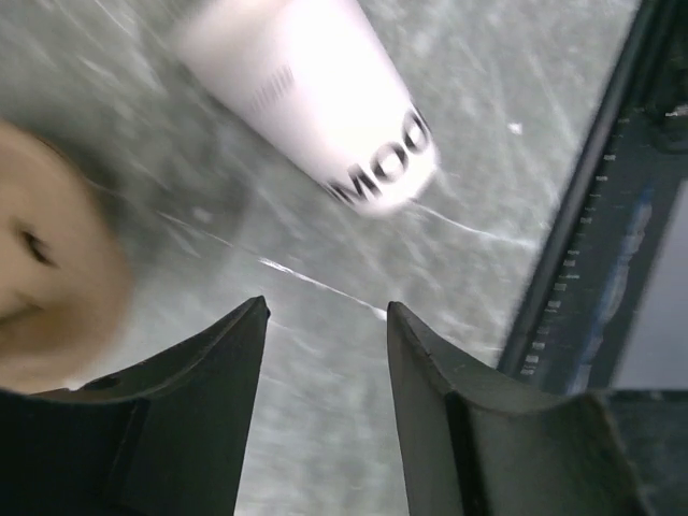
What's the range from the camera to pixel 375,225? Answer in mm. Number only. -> 283
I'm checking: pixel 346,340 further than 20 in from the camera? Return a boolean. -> false
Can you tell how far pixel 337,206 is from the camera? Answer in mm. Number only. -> 270
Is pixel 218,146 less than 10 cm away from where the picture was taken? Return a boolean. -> false
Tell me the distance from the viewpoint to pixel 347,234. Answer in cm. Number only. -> 27.5
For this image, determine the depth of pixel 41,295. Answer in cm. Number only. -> 18.4
